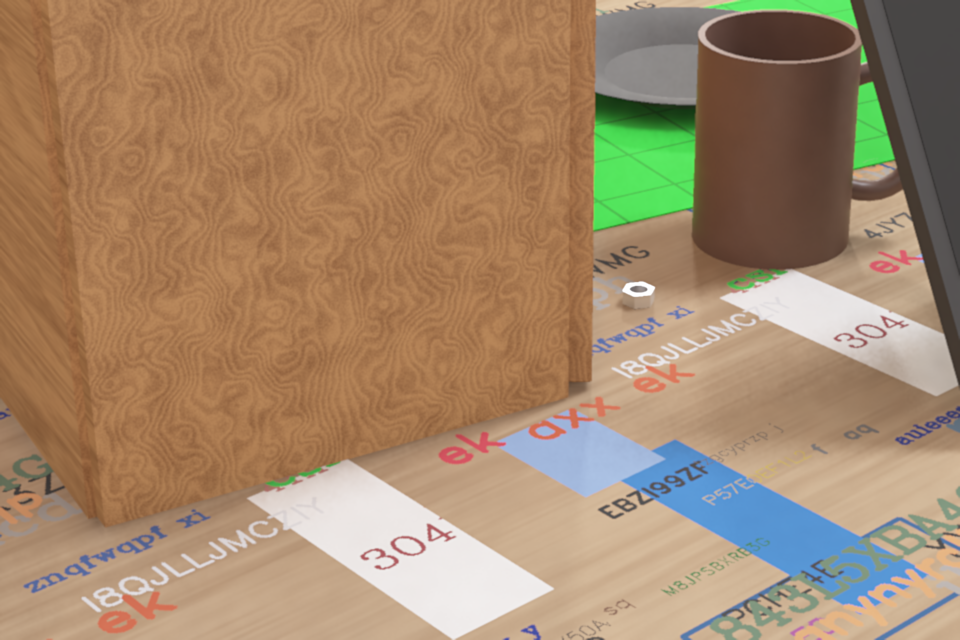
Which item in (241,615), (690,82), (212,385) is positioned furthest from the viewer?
(690,82)

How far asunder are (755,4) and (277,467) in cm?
62.1

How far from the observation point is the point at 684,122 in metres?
1.16

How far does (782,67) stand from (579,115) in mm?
150

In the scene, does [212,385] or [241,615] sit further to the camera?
[212,385]

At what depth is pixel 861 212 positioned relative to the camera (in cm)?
105.4

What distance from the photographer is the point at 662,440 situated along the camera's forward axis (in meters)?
0.86

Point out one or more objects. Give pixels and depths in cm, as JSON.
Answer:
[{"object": "mug", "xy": [778, 138], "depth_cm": 96.8}]

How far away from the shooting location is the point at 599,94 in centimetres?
120.2

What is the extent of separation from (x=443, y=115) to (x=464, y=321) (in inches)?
3.50

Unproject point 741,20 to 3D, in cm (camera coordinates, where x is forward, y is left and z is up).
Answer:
(101.4, -12.4, 14.2)

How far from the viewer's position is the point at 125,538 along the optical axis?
0.80 metres

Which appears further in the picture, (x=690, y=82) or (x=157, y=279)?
(x=690, y=82)

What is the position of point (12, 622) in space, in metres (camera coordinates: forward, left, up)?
(0.750, 0.164, -0.106)

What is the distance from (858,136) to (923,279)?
17.4 cm

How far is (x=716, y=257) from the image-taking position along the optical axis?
1.01 m

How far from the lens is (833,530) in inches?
31.34

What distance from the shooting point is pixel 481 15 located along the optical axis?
0.79 meters
